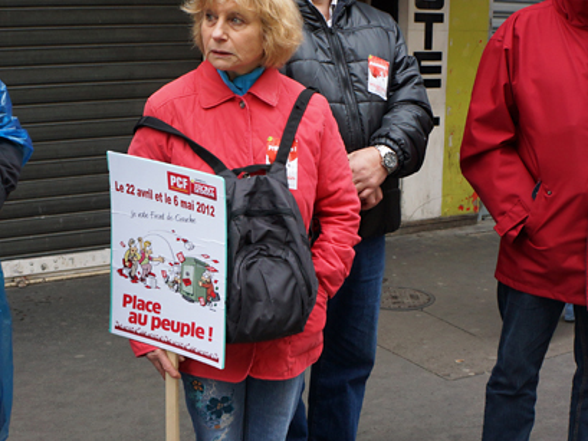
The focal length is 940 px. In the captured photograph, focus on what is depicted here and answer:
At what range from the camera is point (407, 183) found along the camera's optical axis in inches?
318

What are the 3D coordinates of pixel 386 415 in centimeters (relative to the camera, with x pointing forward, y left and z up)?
(434, -43, -91)

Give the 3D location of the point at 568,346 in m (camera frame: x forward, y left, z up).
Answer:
(5.33, -1.55, -0.72)

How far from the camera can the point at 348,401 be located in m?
3.34

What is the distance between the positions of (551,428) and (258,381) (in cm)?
196

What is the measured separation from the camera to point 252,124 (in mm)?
2679

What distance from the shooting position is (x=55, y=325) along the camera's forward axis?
18.0 ft

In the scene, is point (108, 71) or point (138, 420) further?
point (108, 71)

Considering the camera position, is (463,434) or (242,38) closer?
(242,38)

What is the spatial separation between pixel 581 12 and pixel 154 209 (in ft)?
5.03

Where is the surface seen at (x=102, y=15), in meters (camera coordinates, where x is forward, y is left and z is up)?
(6.46, 1.30, 1.40)

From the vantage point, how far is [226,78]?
2700mm

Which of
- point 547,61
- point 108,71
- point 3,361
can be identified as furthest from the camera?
point 108,71

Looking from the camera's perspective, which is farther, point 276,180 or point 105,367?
point 105,367

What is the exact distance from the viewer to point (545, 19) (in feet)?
10.3

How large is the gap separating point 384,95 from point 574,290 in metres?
0.91

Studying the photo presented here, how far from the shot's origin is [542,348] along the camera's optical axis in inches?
130

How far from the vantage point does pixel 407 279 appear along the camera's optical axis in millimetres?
6737

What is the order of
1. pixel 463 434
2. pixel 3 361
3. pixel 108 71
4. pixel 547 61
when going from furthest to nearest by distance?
pixel 108 71
pixel 463 434
pixel 547 61
pixel 3 361

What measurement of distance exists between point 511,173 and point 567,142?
0.20m

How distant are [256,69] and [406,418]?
217 centimetres

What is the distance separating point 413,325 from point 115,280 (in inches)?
126

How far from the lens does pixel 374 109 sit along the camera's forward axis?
10.6 feet
